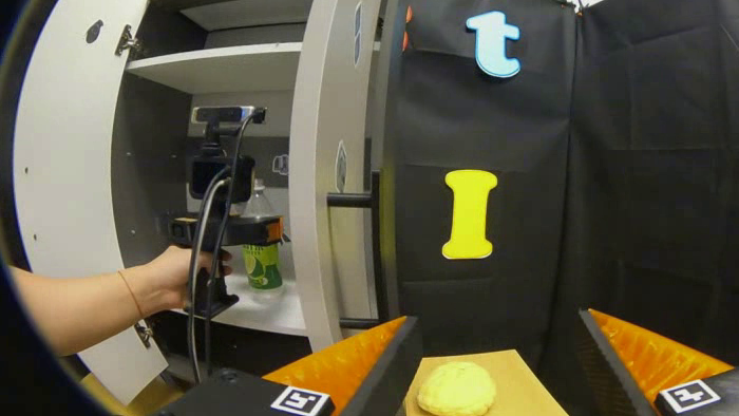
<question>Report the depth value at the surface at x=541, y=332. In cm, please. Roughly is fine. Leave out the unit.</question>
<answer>110</answer>
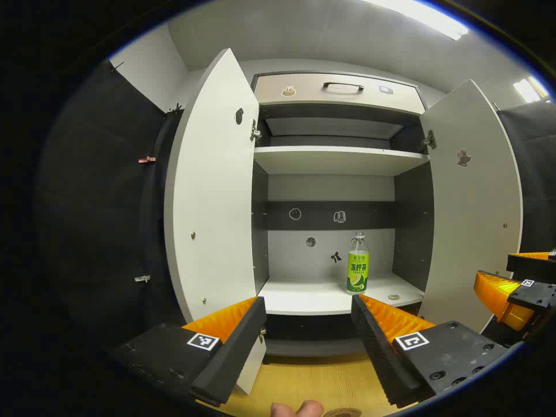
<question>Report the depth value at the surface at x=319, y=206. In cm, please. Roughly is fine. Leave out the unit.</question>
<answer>66</answer>
